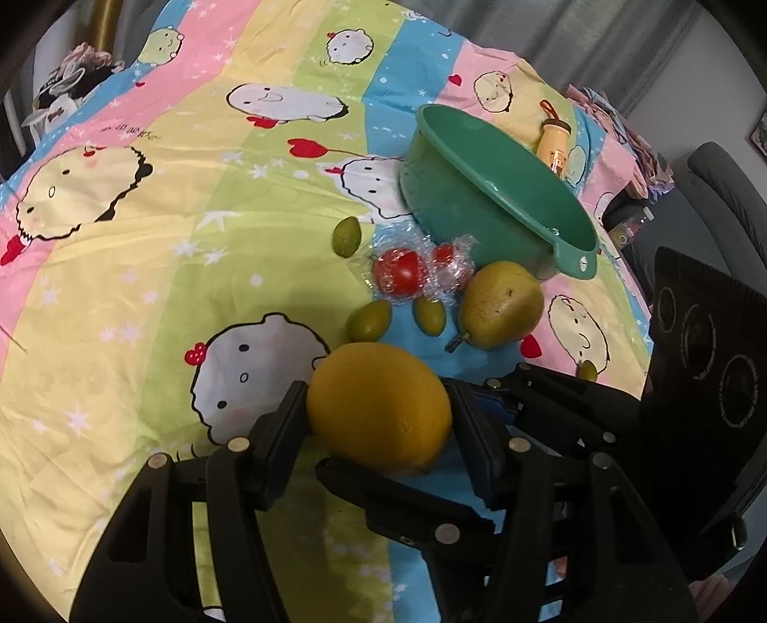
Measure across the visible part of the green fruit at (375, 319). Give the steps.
Real span ≈ 2.5 cm
Edges: (347, 321), (391, 319)
Span in pixels = sqrt((391 - 347)^2 + (321 - 319)^2) = 44 px
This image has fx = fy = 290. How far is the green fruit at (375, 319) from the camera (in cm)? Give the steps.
Depth = focal length * real span / span in pixels = 290 * 2.5 / 44 = 16.5 cm
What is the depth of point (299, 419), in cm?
9.7
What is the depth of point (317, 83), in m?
0.368
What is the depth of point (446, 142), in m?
0.281
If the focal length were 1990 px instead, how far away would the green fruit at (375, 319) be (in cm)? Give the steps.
Depth = focal length * real span / span in pixels = 1990 * 2.5 / 44 = 113.1 cm
